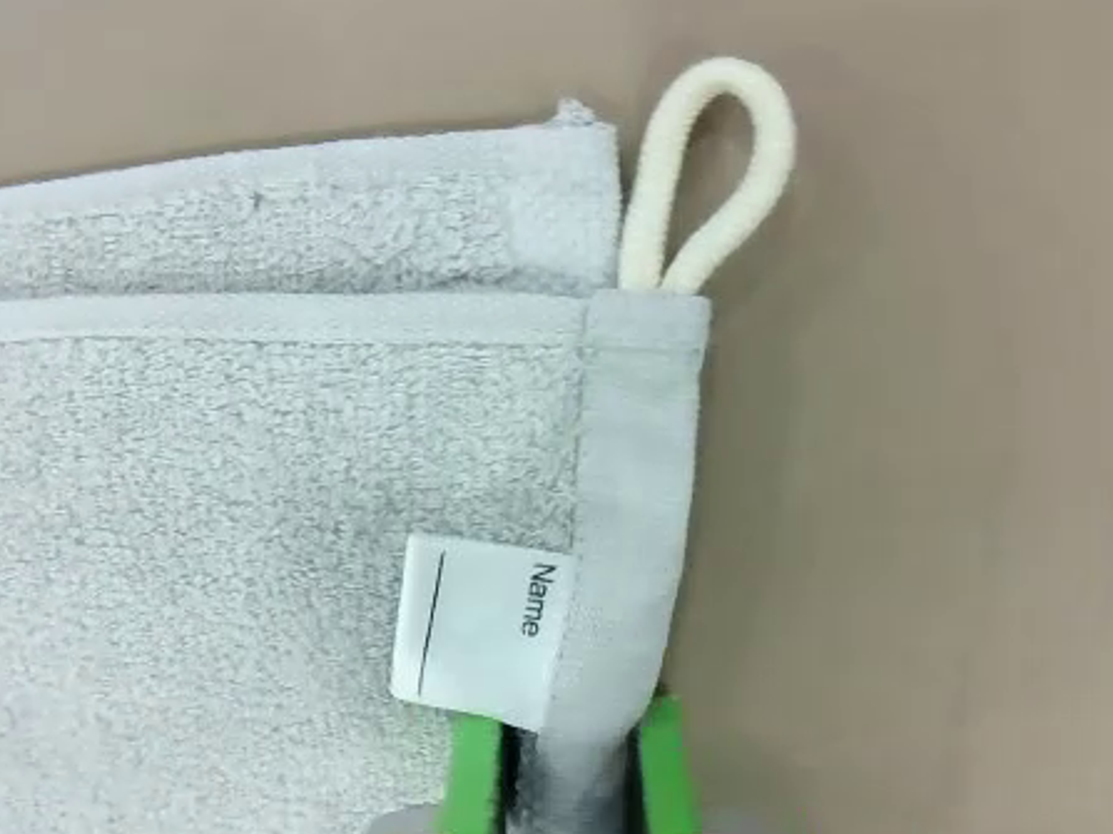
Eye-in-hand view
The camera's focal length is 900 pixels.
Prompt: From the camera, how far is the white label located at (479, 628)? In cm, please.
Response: 14.0 cm.

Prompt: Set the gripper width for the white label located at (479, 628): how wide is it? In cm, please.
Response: 2.6 cm.

